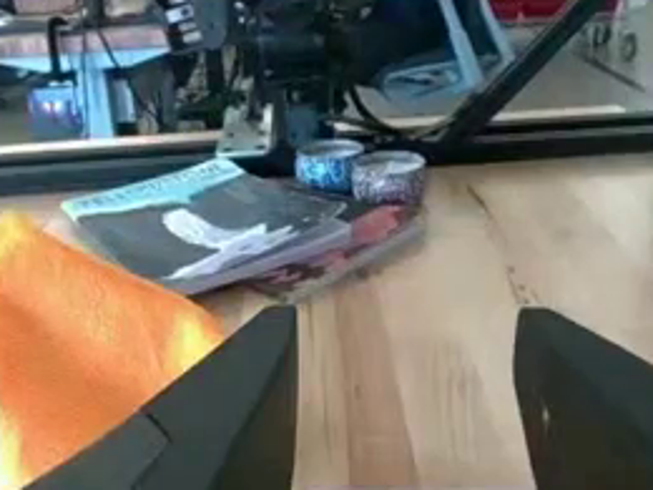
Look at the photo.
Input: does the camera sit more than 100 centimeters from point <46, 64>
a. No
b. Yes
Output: b
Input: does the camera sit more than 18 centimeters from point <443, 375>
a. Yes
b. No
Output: a
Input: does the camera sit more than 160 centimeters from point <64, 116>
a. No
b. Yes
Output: b
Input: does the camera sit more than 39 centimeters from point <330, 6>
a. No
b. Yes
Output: b
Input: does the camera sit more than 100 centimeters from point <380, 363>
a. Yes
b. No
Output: b
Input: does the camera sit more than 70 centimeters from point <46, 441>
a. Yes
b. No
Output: b
